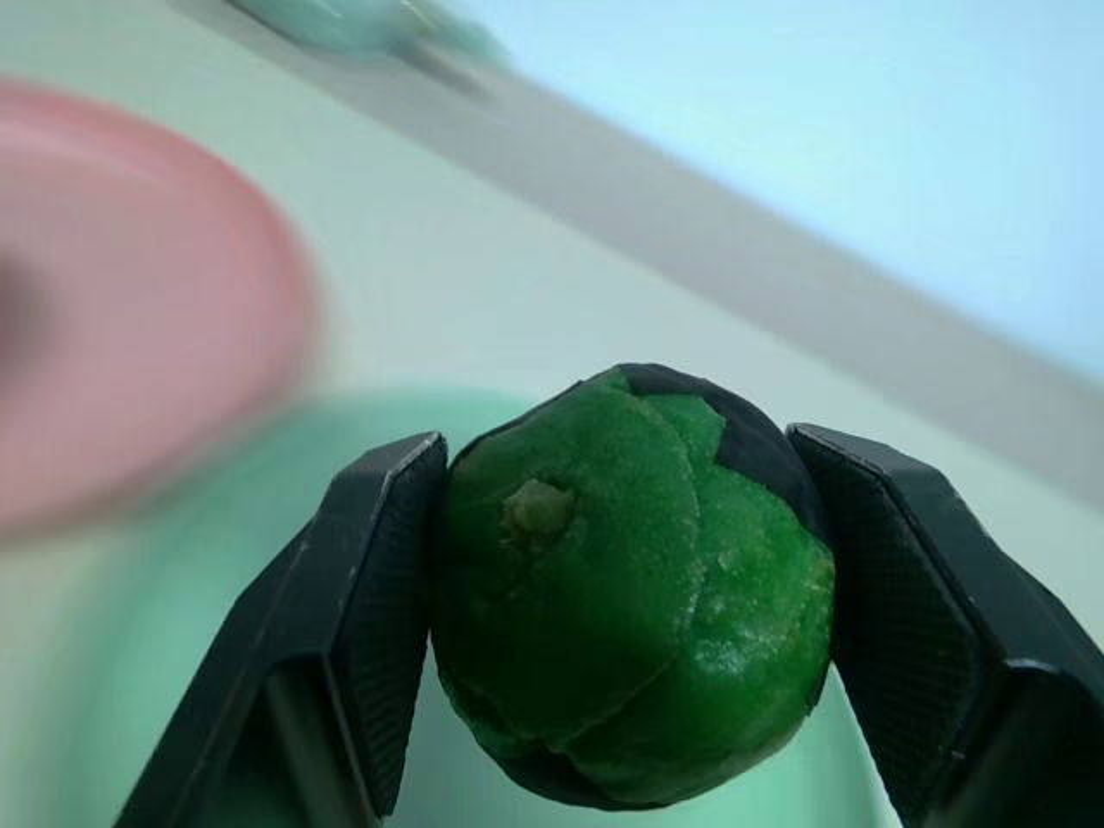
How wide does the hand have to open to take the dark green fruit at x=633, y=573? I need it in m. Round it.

Just about 0.05 meters.

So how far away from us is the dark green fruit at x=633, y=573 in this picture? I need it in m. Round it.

About 0.07 meters from the camera.

